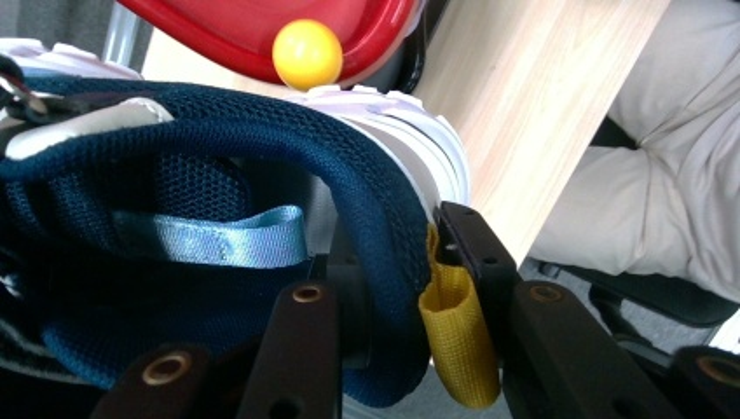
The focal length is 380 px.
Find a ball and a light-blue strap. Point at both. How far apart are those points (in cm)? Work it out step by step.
Ball: pixel (306, 48), depth ≈ 16.4 cm
Light-blue strap: pixel (255, 241), depth ≈ 9.8 cm
Difference across the image ≈ 7.9 cm
Depth difference = 16.4 - 9.8 = 6.6 cm
Total distance = √(difference across the image² + depth difference²) = √(7.9² + 6.6²) = 10.3 cm
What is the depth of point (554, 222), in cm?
58.1
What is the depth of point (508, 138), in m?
0.489
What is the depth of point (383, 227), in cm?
8.3
